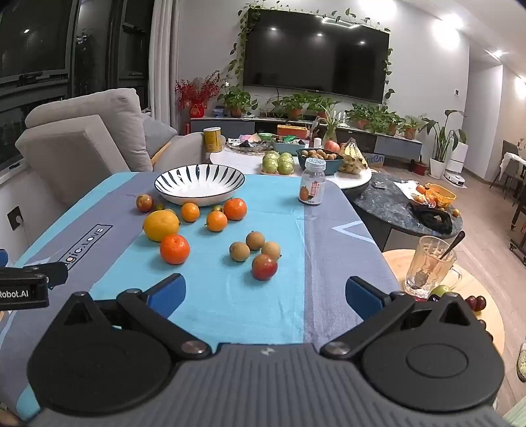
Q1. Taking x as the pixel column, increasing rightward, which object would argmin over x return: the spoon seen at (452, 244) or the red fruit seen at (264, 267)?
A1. the red fruit

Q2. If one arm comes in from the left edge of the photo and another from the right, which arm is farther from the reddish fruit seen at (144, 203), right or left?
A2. right

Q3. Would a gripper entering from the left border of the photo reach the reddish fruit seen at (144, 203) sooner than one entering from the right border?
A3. yes

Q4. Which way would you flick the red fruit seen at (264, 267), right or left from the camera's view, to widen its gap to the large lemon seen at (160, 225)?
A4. right

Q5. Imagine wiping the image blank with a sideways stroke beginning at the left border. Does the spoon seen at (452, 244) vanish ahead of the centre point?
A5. no

